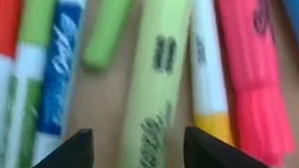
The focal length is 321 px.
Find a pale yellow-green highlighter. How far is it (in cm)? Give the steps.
Location: (148, 123)
Edge pixels: (124, 119), (170, 127)
Span in pixels = √((170 − 124)² + (127 − 119)²) = 47 px
True span ≈ 1.6 cm
Depth = focal length × true span ÷ span in pixels = 321 × 1.6 ÷ 47 = 10.9 cm
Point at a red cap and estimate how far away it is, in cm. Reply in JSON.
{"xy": [0, 9], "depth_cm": 12.0}
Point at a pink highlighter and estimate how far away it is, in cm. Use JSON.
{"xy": [242, 23], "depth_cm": 12.0}
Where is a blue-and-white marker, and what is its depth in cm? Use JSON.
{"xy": [69, 34], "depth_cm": 12.0}
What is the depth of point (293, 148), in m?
0.117
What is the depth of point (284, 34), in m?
0.135
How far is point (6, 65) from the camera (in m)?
0.119
